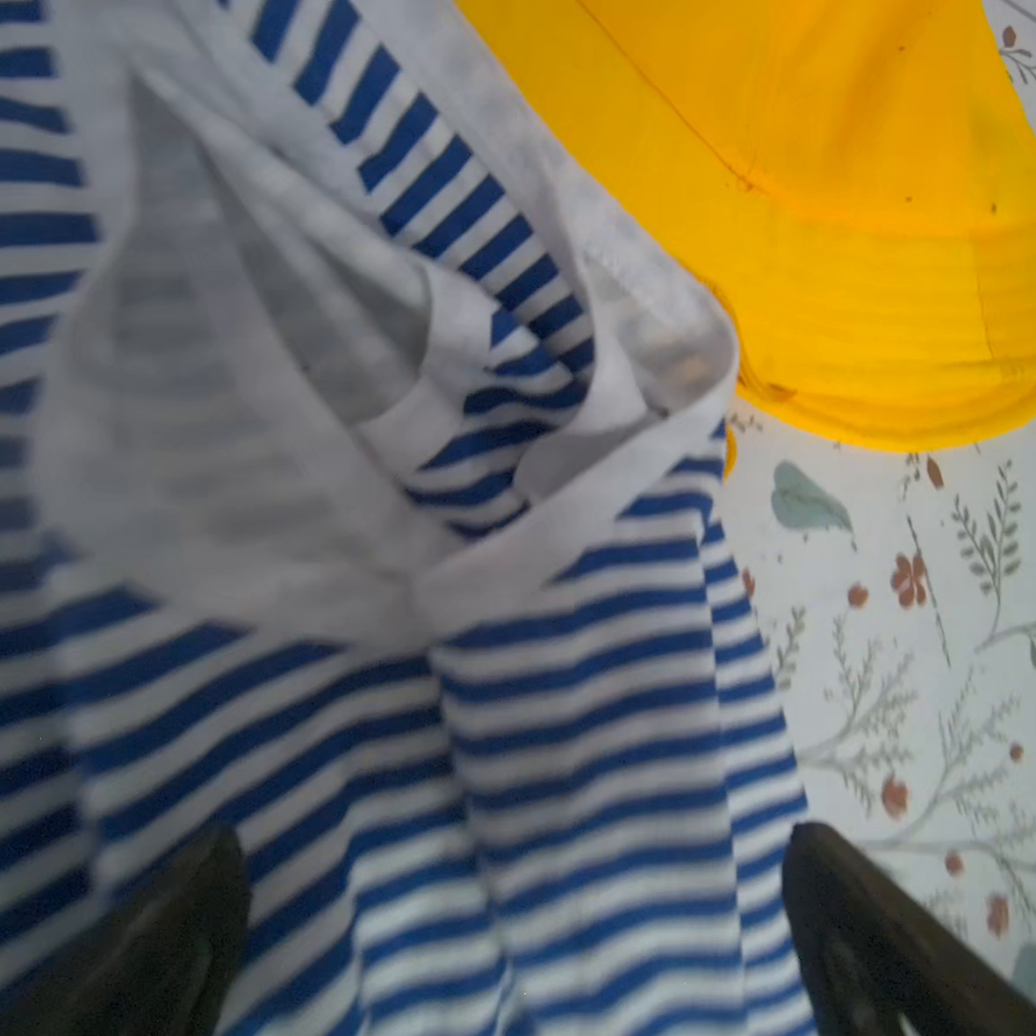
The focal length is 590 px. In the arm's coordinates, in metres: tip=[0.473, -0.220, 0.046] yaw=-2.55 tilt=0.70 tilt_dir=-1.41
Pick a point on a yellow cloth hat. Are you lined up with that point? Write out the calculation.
Yellow cloth hat: at (810, 140)
Going straight down, the gripper lands at: (477, 816)
Gap right in the image ≈ 0.084 m
Gap up in the image ≈ 0.154 m
Image right, in the arm's axes = (cos(yaw), sin(yaw)) = (cos(-2.55), sin(-2.55)) = (-0.830, -0.558)
Image up, in the arm's axes = (-sin(yaw), cos(yaw)) = (0.558, -0.830)
Move = gap right · image right + gap up · image up = 0.084 · (-0.830, -0.558) + 0.154 · (0.558, -0.830) = (0.016, -0.175) m
New position = tip + move = (0.473, -0.220) + (0.016, -0.175) = (0.489, -0.395) m
Distance to move = √(0.016² + (-0.175)²) = 0.176 m
Lined up (within 0.02 m)? 0.176 ≥ 0.02, so no
